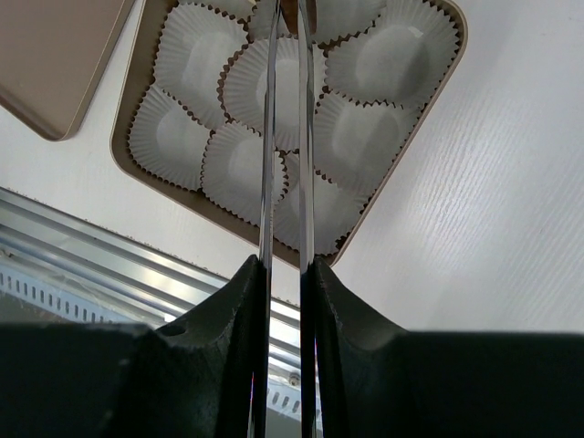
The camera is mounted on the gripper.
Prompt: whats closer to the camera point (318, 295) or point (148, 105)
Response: point (318, 295)

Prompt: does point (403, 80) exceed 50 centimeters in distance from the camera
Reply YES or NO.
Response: NO

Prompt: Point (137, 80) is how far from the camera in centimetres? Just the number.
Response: 25.0

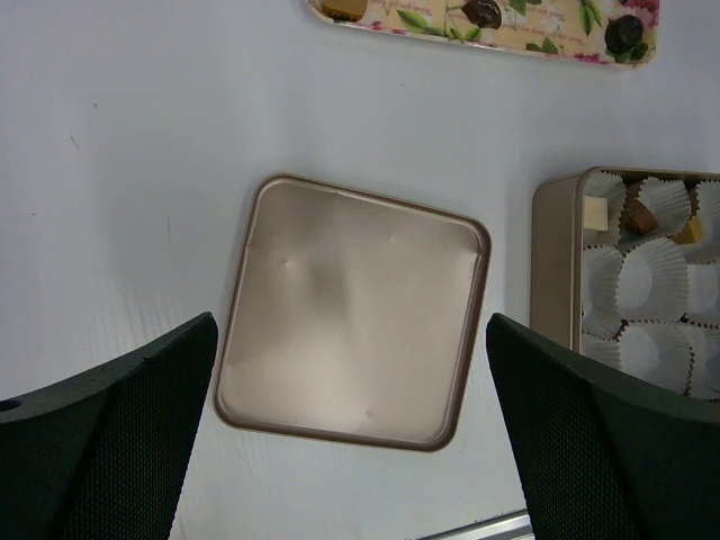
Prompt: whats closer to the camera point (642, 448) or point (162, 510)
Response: point (642, 448)

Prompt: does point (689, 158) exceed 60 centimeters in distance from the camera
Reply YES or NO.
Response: NO

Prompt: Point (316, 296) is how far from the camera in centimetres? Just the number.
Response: 33.1

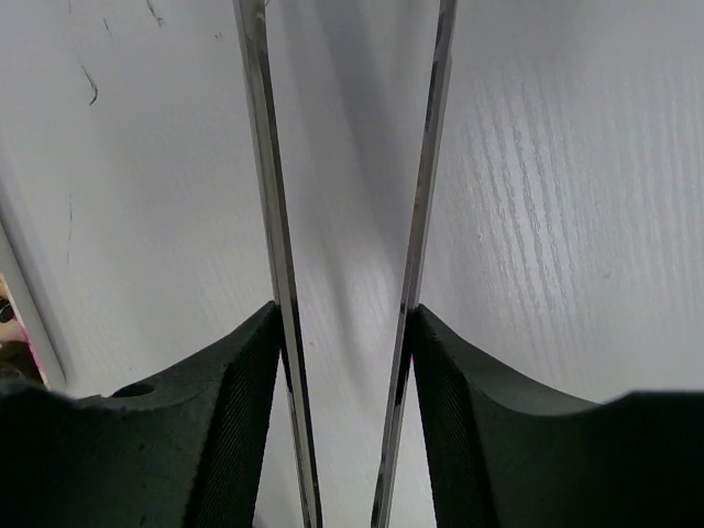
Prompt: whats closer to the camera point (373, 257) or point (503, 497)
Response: point (503, 497)

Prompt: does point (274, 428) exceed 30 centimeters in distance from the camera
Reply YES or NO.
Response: NO

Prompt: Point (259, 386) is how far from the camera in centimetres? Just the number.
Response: 11.1

